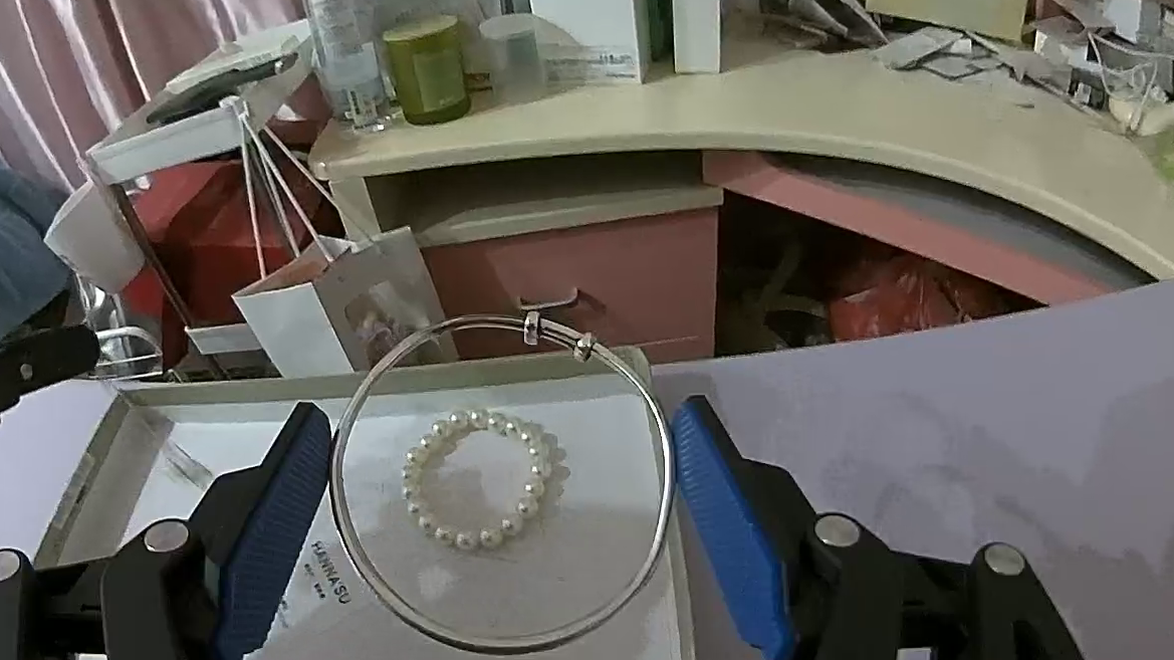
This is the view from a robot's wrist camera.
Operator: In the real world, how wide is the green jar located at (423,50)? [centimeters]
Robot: Roughly 7.1 centimeters
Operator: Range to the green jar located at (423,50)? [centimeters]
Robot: Roughly 56.5 centimeters
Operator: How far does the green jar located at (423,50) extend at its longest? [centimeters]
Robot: Roughly 10.3 centimeters
